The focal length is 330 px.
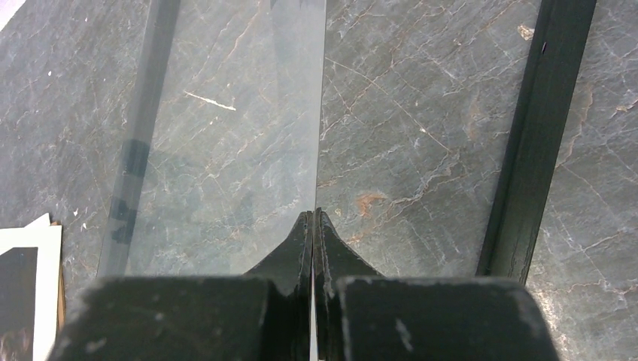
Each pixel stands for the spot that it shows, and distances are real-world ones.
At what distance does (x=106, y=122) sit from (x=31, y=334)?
11.02 inches

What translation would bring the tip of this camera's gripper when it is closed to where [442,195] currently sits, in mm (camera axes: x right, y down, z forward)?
(72, -9, 33)

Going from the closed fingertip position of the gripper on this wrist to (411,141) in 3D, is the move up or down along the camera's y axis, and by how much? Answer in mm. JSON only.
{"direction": "up", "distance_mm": 41}

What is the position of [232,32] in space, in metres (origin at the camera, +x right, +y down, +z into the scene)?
(-0.071, -0.125, 0.271)

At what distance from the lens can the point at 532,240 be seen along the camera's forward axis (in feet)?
0.521

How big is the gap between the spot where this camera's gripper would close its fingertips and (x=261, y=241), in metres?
0.103

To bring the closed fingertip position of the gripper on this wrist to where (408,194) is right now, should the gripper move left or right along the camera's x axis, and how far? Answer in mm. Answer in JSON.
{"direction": "right", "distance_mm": 55}

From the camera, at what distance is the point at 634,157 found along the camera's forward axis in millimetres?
145

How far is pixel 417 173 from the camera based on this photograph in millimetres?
190

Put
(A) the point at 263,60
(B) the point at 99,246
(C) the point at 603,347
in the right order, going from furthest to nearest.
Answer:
1. (B) the point at 99,246
2. (A) the point at 263,60
3. (C) the point at 603,347

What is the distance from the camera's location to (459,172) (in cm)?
17.9

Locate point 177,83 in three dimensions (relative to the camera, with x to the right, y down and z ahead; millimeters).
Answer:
(-129, -91, 300)

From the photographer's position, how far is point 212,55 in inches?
11.04

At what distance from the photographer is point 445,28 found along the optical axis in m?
0.188

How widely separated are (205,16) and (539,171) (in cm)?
28.6

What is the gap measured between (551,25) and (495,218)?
0.101 m

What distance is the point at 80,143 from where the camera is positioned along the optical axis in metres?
0.376

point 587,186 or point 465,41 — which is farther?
point 465,41

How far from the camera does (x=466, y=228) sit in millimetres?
176

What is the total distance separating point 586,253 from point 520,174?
0.148 ft

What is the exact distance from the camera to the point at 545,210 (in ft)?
0.521

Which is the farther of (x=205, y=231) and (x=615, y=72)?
(x=205, y=231)

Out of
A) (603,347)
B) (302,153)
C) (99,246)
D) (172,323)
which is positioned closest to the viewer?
(172,323)

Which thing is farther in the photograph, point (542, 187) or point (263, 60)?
point (263, 60)

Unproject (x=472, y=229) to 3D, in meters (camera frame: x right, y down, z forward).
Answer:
(0.083, 0.026, 0.174)

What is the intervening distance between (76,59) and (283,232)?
369mm

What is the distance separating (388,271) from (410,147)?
7.5 centimetres
